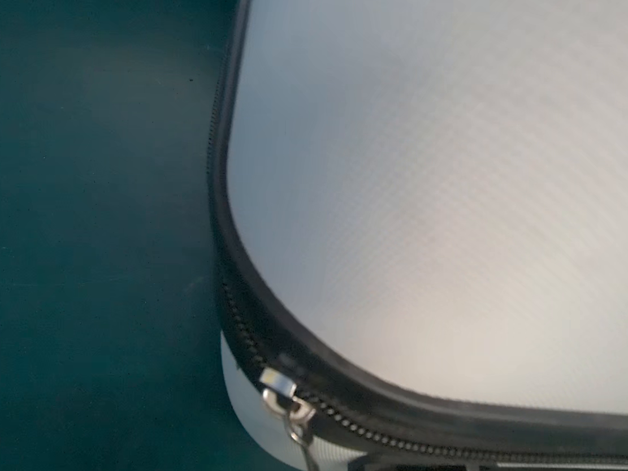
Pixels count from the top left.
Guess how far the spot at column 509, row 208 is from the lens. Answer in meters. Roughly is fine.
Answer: 0.05 m
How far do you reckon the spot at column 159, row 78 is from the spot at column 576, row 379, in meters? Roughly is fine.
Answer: 0.29 m
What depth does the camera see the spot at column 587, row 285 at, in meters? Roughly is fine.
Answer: 0.06 m
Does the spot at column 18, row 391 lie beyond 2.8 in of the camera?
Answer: yes
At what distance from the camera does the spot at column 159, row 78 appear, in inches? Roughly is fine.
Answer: 11 in
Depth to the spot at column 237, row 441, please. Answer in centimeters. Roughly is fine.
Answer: 16 cm
